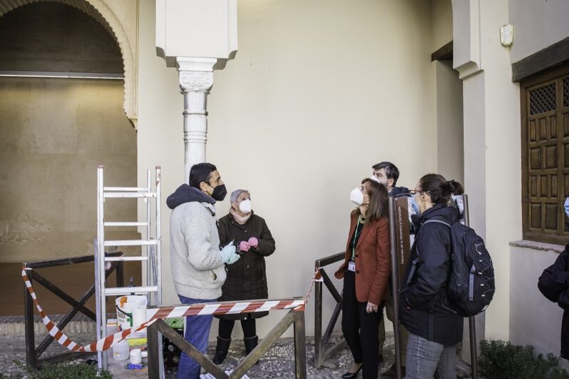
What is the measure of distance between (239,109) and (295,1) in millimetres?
1360

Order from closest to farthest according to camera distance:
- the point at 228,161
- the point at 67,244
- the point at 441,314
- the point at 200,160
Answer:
the point at 441,314, the point at 200,160, the point at 228,161, the point at 67,244

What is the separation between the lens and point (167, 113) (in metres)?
5.45

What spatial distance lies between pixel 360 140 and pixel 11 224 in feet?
23.5

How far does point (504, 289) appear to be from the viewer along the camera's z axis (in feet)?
15.3

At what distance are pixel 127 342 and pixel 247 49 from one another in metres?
3.27

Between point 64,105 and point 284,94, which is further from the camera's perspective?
point 64,105

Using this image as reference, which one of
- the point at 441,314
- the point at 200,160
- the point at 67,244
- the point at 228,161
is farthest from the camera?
the point at 67,244

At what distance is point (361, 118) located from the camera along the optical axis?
5.94 m

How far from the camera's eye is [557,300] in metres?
2.80

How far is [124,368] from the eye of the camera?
3928 mm

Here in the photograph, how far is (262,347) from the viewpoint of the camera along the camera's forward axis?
9.83 ft

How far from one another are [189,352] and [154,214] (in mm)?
3037

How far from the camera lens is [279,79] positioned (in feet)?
18.8

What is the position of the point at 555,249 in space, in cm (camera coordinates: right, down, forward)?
(209, 46, 416)

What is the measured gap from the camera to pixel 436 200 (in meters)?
3.11

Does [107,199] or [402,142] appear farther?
[107,199]

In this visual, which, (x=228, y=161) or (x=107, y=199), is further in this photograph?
(x=107, y=199)

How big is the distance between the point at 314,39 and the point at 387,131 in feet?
4.30

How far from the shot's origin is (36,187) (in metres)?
9.77

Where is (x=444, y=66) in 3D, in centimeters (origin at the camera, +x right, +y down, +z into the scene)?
(180, -138, 604)

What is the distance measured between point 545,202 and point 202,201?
2892mm

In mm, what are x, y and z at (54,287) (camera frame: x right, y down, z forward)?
(-2078, 883, 4620)
